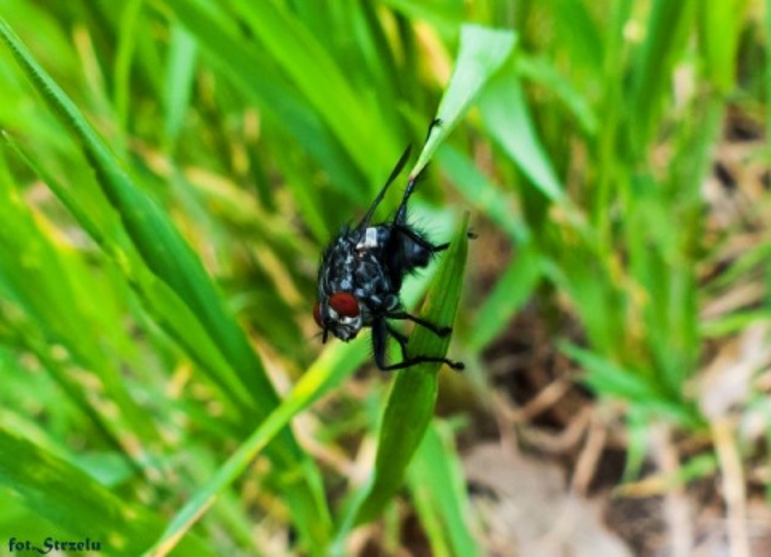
**Please tell me how long the fly is.**
Approximately 0.5 inches

**How far into the scene is the fly, counting from the camera?**
Approximately 3.1 inches

